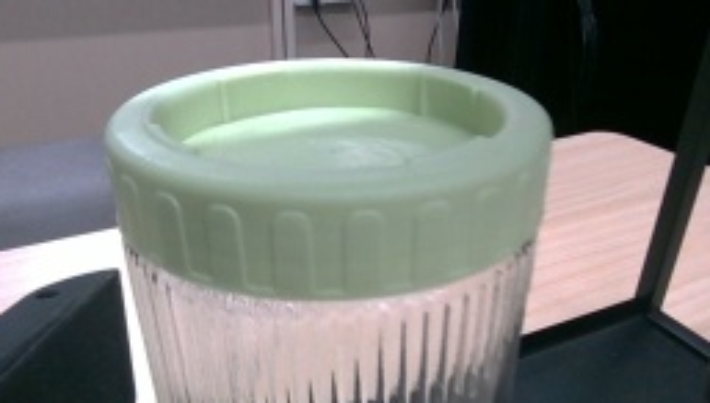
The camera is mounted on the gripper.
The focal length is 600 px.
Prompt: Pixel <371, 9> and the jar located at <338, 396>: which is further from the camera?
Response: pixel <371, 9>

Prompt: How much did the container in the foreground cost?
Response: I can't tell its price from the photo.

Prompt: Which is nearest the camera out of pixel <29, 37> and pixel <683, 155>?
Response: pixel <683, 155>

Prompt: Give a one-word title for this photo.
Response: Jar

Prompt: What distance is there between pixel <211, 17> and the jar located at <338, 396>? (in centimetres) Number only.
Response: 145

Prompt: Pixel <371, 9> to pixel <250, 59>, how far? (in centimetres) Number only.
Response: 35

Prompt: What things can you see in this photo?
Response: A ribbed clear container with a green lid, a wood-look tabletop, some dark cables, a black frame and a dark angular object.

